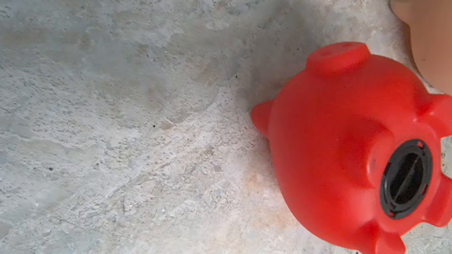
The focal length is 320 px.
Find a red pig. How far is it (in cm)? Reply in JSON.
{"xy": [332, 149], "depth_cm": 16.1}
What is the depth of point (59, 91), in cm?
19.0
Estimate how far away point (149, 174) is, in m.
0.209
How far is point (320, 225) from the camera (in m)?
0.179
